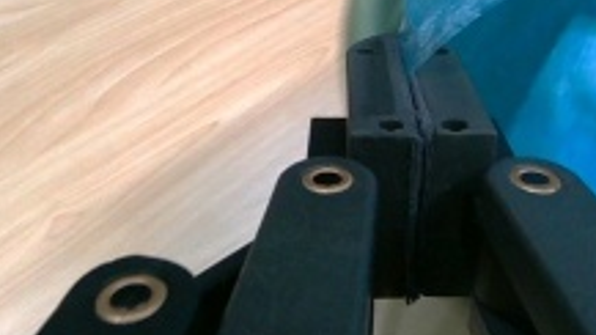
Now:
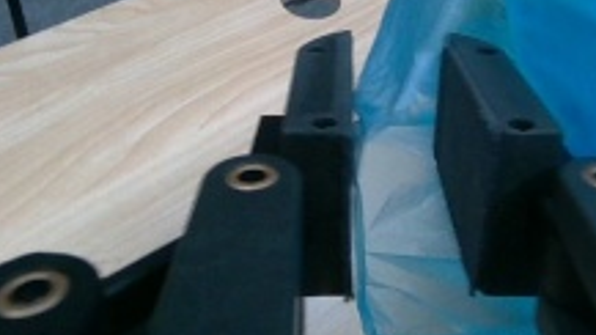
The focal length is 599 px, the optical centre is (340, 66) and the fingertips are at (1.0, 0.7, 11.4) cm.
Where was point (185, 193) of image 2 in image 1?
[147, 148]
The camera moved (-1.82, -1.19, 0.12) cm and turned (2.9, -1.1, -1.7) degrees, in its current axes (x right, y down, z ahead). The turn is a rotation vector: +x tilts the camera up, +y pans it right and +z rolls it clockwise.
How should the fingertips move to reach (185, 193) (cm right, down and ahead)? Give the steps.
Match in image 1: (147, 148)
Lens distortion: small
With the camera's turn undone = (147, 148) rotated by (-2.9, 1.1, 1.7) degrees = (155, 173)
Shift in x = 155 - 185 = -30 px
Pixels from centre = 155 - 340 = -185 px
Depth = (focal length * move right - pixels from centre * move ahead) / shift = (599 * (-1.82) - (-185) * 0.12) / (-30) = (-1090.18 - (-22.2)) / (-30) = -1067.98 / (-30) = 35.6 cm
Right of the camera = (x - centre x) * depth / focal length = (185 - 340) * 35.6 / 599 = -9.2 cm
Down from the camera = (y - centre y) * depth / focal length = (193 - 66) * 35.6 / 599 = 7.5 cm
Offset = (right, down, depth) - fingertips = (-9.2, 7.5, 35.6) - (1.0, 0.7, 11.4) = (-10.2, 6.8, 24.2) cm
Would the fingertips close on that exact spot? no
